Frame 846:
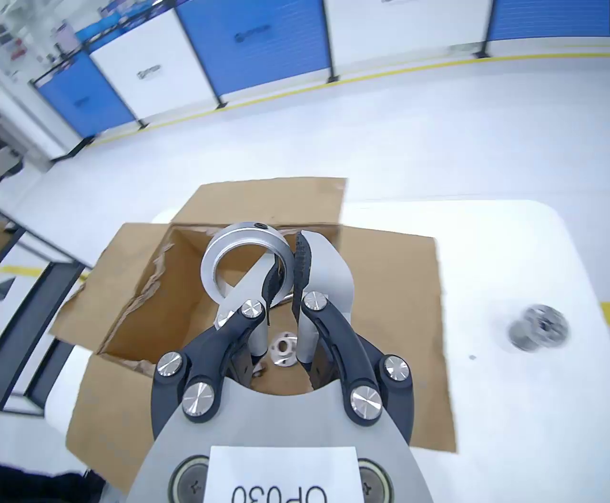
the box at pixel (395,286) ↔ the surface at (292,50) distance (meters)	2.85
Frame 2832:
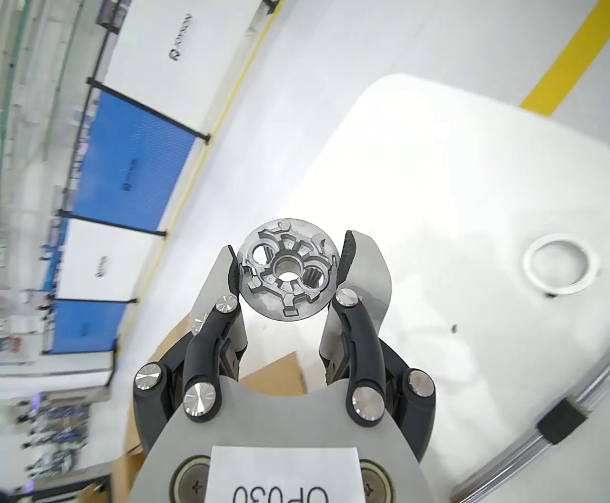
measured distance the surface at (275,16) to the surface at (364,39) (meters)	1.41
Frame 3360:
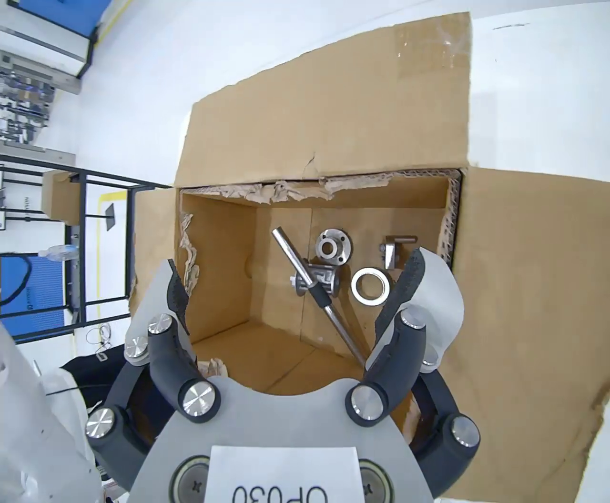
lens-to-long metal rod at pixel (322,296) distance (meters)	0.30
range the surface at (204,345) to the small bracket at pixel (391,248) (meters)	0.29
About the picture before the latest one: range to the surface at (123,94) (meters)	1.97
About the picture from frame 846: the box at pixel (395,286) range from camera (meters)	0.25
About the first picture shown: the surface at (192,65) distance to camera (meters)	2.50
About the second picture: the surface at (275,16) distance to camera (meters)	2.04
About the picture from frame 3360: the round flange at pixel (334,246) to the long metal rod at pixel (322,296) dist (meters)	0.07
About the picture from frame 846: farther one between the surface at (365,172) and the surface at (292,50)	surface at (292,50)
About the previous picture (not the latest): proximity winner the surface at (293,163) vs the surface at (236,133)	surface at (293,163)
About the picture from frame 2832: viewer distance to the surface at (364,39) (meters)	1.22
